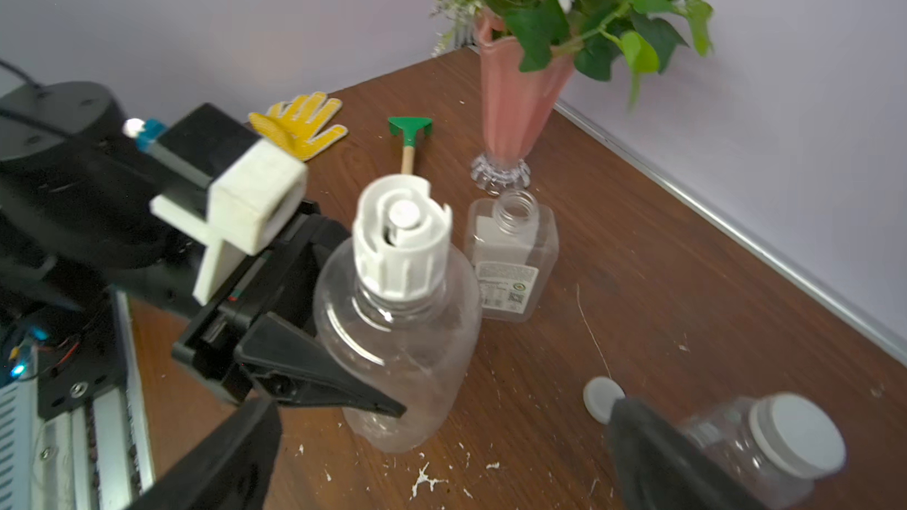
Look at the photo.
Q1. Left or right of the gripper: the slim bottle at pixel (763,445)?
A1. right

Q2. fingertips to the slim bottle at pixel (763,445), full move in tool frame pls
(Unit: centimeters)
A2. right: 21.1 cm, down: 14.3 cm and forward: 8.6 cm

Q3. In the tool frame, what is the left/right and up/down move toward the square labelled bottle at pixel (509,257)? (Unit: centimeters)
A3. right: 7.6 cm and down: 10.9 cm

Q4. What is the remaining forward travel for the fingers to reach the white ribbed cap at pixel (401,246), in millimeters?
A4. roughly 33 mm

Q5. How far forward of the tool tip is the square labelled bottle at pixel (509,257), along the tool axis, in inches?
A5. roughly 9.2 in

